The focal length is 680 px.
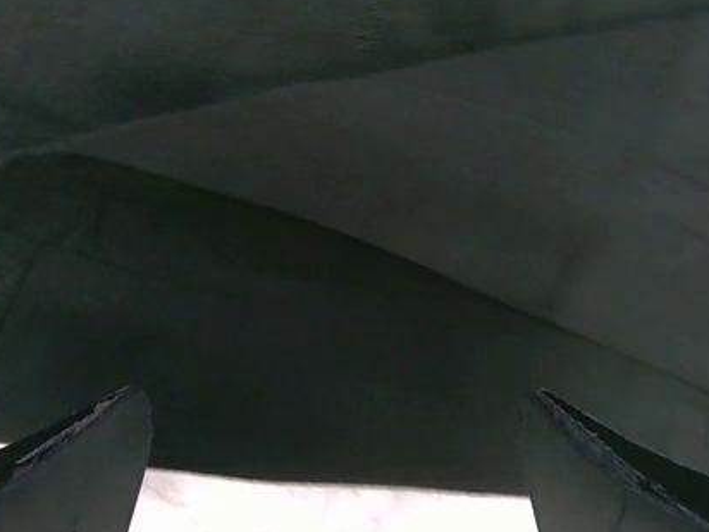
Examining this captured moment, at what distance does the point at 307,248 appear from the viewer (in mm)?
173

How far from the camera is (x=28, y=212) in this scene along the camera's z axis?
156mm

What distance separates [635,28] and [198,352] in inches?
5.54

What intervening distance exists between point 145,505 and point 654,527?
14.4 centimetres

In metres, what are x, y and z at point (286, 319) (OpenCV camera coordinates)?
(-0.018, 0.014, 0.176)

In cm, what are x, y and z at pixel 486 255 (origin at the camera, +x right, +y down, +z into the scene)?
(3.6, -0.3, 18.4)

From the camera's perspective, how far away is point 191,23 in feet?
0.516

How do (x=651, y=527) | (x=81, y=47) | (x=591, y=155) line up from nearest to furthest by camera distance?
(x=651, y=527) → (x=81, y=47) → (x=591, y=155)

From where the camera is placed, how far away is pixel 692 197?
195mm

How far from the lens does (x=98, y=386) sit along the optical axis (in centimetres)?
16.8

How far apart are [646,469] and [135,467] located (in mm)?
98

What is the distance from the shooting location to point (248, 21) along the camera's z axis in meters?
0.160

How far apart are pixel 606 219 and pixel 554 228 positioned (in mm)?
16

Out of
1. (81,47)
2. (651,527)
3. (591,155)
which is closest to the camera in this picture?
(651,527)

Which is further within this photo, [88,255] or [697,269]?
[697,269]

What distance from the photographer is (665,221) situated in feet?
0.638

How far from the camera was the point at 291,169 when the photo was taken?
0.553 ft

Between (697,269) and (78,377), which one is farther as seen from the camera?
(697,269)

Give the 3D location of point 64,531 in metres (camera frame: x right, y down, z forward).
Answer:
(-0.046, 0.042, 0.103)

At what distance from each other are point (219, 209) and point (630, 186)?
0.113 metres

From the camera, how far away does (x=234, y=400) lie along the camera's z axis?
0.580ft

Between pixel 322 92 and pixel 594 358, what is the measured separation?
11.0 cm

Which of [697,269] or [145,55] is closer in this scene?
[145,55]
